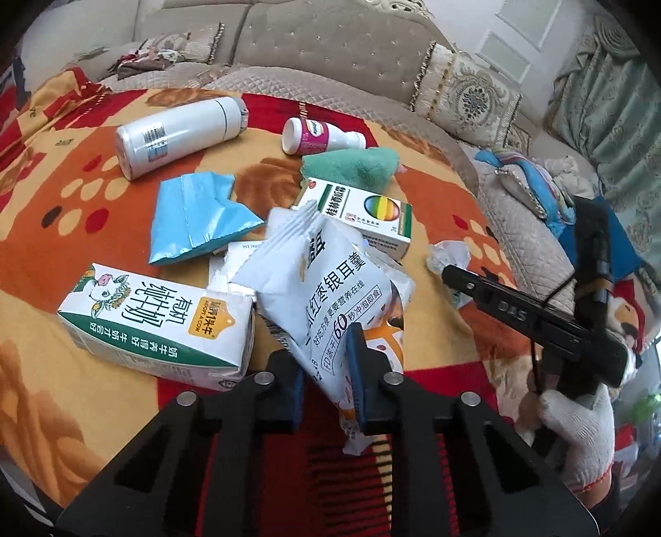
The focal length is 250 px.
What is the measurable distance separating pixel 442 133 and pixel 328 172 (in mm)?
1142

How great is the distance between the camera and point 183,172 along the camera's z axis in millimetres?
234

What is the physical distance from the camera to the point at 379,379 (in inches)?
3.17

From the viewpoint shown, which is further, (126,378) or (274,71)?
(274,71)

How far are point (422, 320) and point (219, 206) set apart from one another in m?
0.19

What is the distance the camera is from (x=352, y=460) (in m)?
0.13

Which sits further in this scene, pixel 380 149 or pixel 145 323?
pixel 380 149

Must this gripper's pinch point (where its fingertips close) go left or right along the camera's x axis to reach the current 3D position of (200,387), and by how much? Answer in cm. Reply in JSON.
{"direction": "left", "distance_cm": 7.5}

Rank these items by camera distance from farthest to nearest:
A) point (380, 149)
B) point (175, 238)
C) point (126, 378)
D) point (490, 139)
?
point (490, 139) > point (380, 149) > point (175, 238) > point (126, 378)

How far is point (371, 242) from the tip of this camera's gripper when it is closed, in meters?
0.11

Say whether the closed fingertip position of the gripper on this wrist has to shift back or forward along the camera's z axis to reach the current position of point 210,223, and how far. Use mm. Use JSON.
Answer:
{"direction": "forward", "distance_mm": 39}

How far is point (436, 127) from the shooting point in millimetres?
1077

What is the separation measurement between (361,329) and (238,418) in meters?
0.07

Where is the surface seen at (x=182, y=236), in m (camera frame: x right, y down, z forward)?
(-0.103, -0.024, 0.159)

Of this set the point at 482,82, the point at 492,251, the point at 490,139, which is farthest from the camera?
the point at 490,139

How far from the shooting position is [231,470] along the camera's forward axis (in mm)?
42

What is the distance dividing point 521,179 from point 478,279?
1083 millimetres

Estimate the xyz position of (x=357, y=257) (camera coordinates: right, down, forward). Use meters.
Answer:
(0.015, -0.006, 0.120)

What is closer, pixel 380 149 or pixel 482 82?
pixel 380 149

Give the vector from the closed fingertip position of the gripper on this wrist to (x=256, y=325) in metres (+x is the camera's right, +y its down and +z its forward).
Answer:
(-0.048, 0.003, 0.035)

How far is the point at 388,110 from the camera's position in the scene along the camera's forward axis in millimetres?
999

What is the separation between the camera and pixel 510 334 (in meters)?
0.23

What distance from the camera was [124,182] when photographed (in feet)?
0.66

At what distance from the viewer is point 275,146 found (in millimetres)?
309

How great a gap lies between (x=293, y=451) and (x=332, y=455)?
2.4cm

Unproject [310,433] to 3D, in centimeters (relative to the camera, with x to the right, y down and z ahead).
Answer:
(-1.0, 9.9, 13.2)

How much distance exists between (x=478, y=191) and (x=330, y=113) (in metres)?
0.99
